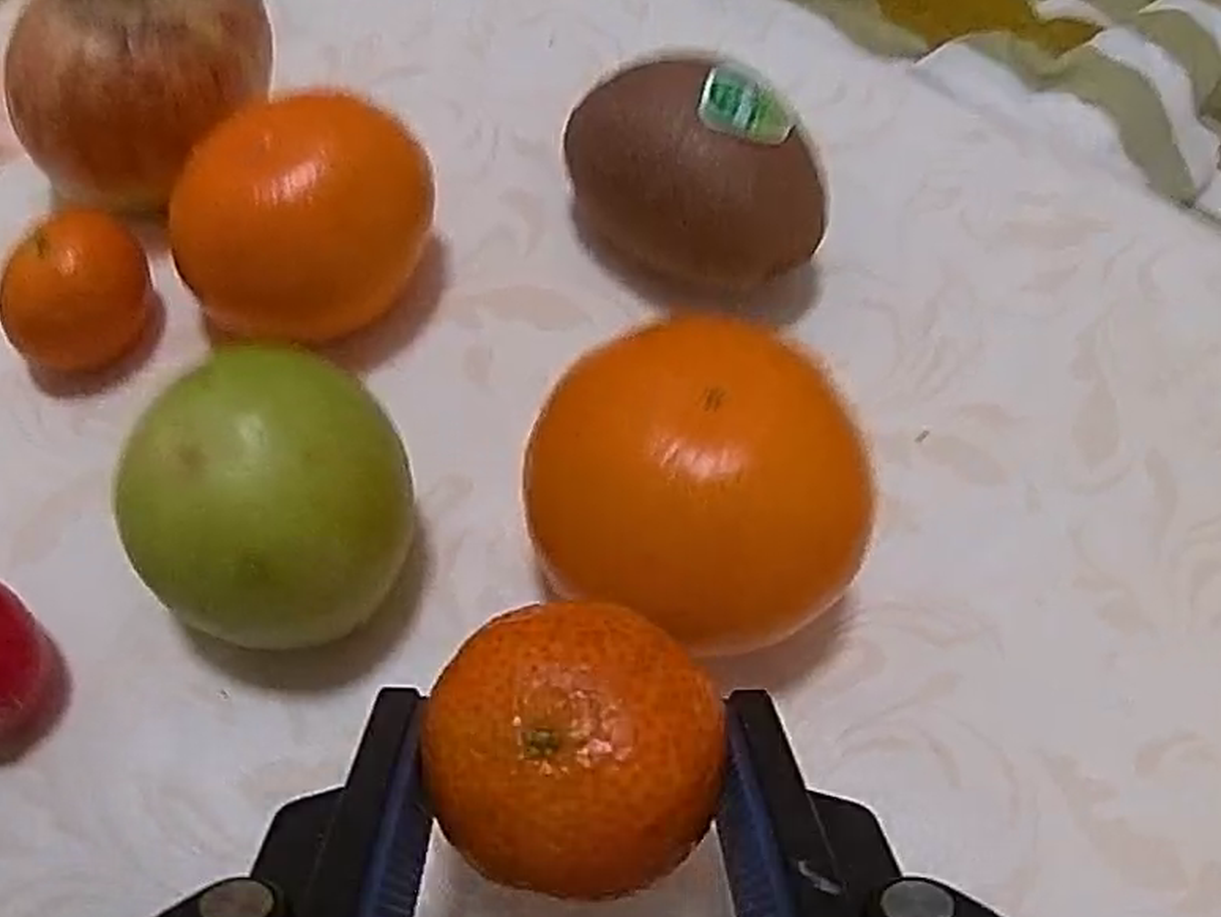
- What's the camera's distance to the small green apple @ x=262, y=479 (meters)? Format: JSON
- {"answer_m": 0.143}
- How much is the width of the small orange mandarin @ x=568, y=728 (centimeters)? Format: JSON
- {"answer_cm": 3.3}
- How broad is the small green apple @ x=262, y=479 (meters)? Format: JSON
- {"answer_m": 0.051}
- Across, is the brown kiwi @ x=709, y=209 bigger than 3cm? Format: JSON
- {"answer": true}
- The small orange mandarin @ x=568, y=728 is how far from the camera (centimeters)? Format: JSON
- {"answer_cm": 9.8}
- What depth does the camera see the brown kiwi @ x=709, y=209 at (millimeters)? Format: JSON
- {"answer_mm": 193}
